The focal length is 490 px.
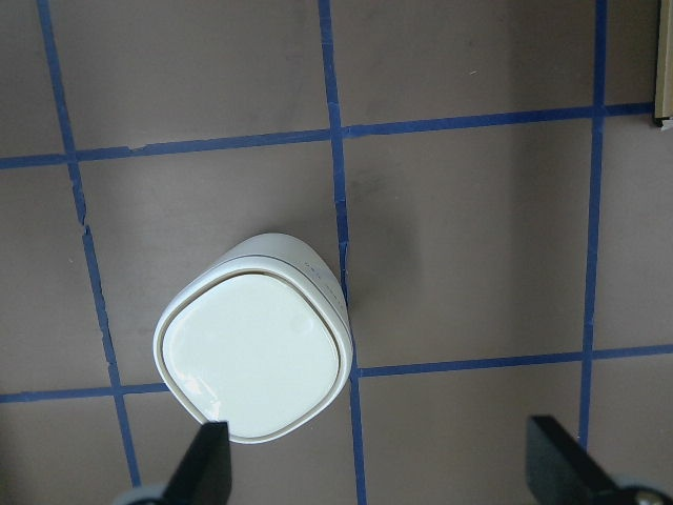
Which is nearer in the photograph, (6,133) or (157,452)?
(6,133)

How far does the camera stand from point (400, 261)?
47.1 cm

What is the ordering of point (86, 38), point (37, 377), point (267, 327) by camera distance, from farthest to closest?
point (37, 377) → point (86, 38) → point (267, 327)

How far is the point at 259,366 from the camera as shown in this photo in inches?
13.67

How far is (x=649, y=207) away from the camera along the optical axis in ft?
1.503

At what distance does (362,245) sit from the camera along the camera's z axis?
0.467 meters

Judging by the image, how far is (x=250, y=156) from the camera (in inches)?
17.64

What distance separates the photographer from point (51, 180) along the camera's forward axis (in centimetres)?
45.3

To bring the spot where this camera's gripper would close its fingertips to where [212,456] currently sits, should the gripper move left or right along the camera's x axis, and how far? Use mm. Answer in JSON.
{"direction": "left", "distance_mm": 45}

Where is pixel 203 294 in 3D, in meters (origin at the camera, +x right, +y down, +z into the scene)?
(-0.092, 0.027, 0.335)

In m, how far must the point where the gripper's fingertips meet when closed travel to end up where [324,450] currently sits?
0.391

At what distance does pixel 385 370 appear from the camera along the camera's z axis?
497 mm

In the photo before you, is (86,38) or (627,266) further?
(627,266)

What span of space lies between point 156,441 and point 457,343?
33.3cm

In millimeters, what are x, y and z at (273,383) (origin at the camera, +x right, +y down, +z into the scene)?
(-46, 93, 350)

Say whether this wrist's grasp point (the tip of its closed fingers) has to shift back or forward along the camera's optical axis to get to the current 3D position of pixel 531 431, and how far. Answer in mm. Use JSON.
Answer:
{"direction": "back", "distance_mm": 20}

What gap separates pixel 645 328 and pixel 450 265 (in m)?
0.209

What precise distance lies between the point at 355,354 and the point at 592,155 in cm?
29.2

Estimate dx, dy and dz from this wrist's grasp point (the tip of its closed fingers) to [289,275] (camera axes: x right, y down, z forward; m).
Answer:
(-0.045, -0.043, 0.173)

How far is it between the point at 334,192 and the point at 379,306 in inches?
4.76

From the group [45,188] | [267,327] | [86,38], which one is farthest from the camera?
[45,188]

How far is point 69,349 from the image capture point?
19.41 inches

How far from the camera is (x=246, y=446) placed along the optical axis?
519 mm

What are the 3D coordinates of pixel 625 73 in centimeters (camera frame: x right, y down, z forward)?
(25.4, -16.0, 43.0)

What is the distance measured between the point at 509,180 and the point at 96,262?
0.401 m

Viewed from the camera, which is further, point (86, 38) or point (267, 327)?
point (86, 38)

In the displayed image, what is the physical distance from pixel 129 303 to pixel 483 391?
1.206ft
